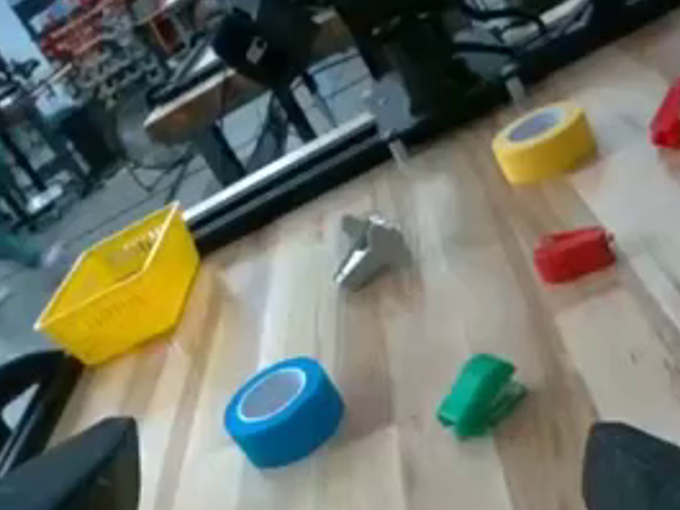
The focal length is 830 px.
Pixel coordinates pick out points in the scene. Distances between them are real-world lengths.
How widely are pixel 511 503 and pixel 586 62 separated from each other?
47.8cm

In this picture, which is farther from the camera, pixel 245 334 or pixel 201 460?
pixel 245 334

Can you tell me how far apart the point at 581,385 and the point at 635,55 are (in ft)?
1.255

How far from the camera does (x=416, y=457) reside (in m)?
0.376

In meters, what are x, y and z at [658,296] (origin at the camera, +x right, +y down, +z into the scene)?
(0.147, 0.020, 0.393)

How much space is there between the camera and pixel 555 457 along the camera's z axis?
13.10 inches

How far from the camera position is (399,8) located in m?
0.690

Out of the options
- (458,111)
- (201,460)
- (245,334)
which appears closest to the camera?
(201,460)

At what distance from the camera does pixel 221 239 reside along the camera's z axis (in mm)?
764

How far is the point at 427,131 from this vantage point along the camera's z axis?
71.7cm

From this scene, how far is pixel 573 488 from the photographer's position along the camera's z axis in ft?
1.027

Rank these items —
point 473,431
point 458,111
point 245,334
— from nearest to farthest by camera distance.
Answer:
1. point 473,431
2. point 245,334
3. point 458,111

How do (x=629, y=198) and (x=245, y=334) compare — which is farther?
(x=245, y=334)

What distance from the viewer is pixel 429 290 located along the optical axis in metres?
0.503

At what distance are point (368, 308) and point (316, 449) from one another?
0.125 m

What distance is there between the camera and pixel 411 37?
0.708 meters

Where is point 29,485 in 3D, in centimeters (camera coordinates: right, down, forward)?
(-3.2, 2.3, 8.1)

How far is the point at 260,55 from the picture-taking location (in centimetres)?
60.8

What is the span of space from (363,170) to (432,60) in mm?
107

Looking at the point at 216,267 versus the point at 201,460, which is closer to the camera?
the point at 201,460

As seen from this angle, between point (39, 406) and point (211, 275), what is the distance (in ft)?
0.588

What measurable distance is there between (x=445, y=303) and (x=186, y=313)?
0.262 meters

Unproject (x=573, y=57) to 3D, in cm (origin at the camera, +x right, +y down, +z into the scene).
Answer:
(19.3, -16.3, 72.1)
